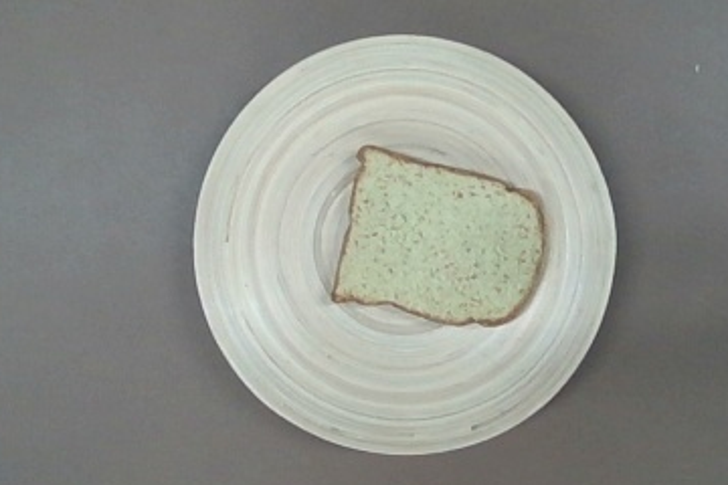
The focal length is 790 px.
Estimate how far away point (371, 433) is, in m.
0.581
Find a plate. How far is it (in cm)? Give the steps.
Position in the image: (383, 380)
Edge pixels: (195, 245), (615, 245)
Size in the image = 615 - 195 = 420 px
Physical size ≈ 30.4 cm
Distance = focal length · physical size / size in the image = 790 · 30.4 / 420 = 57.2 cm
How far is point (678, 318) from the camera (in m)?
0.597
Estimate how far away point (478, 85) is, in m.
0.564
